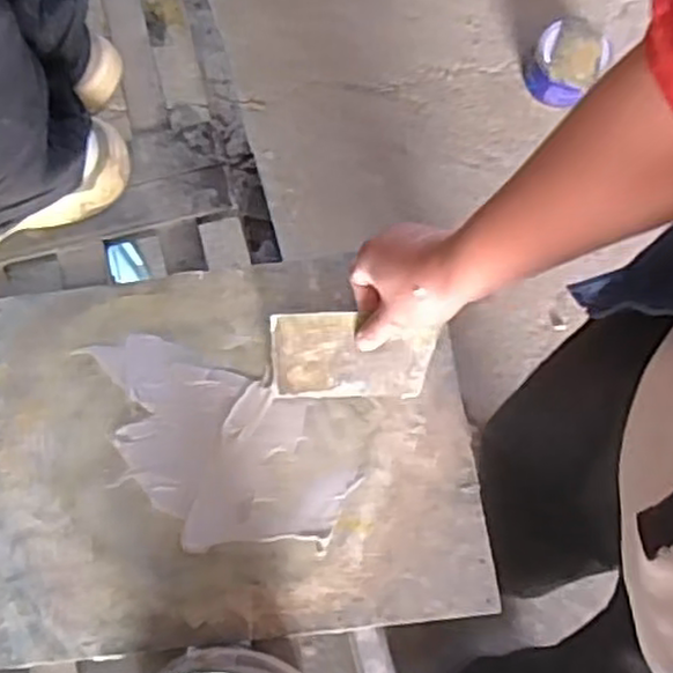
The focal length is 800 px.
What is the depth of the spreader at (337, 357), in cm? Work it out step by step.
Edges: (270, 355), (433, 355)
Physical size ≈ 14.4 cm
Size in the image = 433 − 270 = 163 px
Distance = focal length × physical size ÷ size in the image = 800 × 14.4 ÷ 163 = 70.7 cm
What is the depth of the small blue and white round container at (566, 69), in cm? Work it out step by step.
Edges: (592, 25), (534, 101)
Physical size ≈ 17.8 cm
Size in the image = √((592 − 534)² + (101 − 25)²) = 96 px
Distance = focal length × physical size ÷ size in the image = 800 × 17.8 ÷ 96 = 148.3 cm
